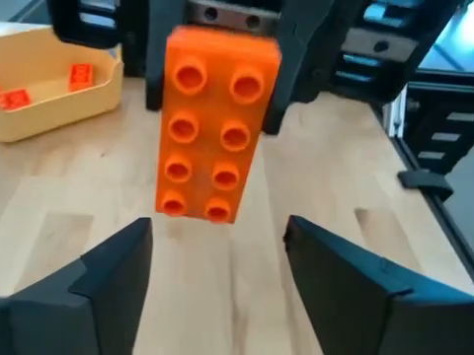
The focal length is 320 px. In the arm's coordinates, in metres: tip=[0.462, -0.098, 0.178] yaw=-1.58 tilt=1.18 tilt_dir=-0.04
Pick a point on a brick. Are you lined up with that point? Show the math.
Brick: pixel (211, 124)
Going straight down, the gripper lands at: (220, 236)
Error right in the picture ≈ -0.006 m
Error up in the picture ≈ 0.016 m
Picture right, in the arm's axes = (cos(yaw), sin(yaw)) = (cos(-1.58), sin(-1.58)) = (-0.009, -1.000)
Picture up, in the arm's axes = (-sin(yaw), cos(yaw)) = (1.000, -0.009)
Move = error right × picture right + error up × picture up = -0.006 × (-0.009, -1.000) + 0.016 × (1.000, -0.009) = (0.016, 0.006) m
Goal = tip + move = (0.462, -0.098) + (0.016, 0.006) = (0.478, -0.092) m
Distance to move = √(0.016² + 0.006²) = 0.017 m
Lined up (within 0.02 m)? 0.017 < 0.02, so yes
